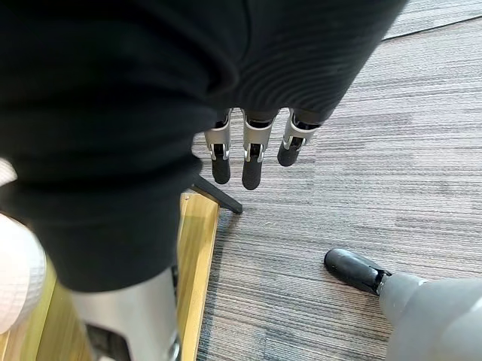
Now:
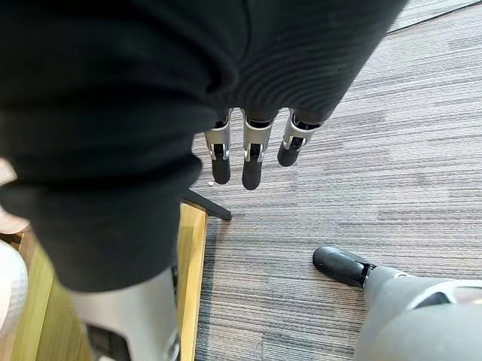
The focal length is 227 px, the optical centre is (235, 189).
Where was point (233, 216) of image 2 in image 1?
[244, 209]
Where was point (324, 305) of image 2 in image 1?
[332, 307]
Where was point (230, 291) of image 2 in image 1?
[236, 284]
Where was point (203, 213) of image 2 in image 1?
[215, 204]
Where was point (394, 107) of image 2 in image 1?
[422, 110]
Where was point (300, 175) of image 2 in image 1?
[317, 173]
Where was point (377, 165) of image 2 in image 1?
[400, 169]
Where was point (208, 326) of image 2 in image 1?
[211, 317]
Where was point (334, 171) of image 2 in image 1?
[354, 171]
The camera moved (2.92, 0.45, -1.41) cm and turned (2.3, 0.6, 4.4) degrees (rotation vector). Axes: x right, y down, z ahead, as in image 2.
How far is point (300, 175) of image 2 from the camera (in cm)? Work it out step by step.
Same point in image 1: (317, 173)
Lens distortion: small
Corrected for the turn = (317, 173) rotated by (-2.3, -0.6, -4.4) degrees = (313, 176)
Parallax in x = 313 − 300 = 13 px
Pixels from centre = 313 − 235 = 78 px
Depth = (focal length × move right − pixels from centre × move ahead) / parallax = (227 × 2.92 − 78 × (-1.41)) / 13 = (662.84 − (-109.98)) / 13 = 772.82 / 13 = 59.4 cm
